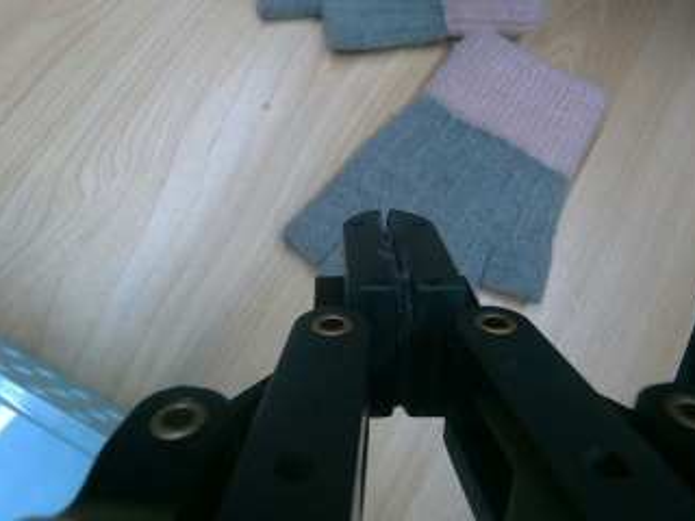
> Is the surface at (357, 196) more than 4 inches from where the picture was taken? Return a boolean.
True
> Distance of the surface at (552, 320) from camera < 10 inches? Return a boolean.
True
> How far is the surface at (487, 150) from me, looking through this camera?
About 8.8 inches
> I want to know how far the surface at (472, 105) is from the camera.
About 8.9 inches
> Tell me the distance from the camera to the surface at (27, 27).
About 9.3 inches
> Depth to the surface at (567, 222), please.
About 9.2 inches
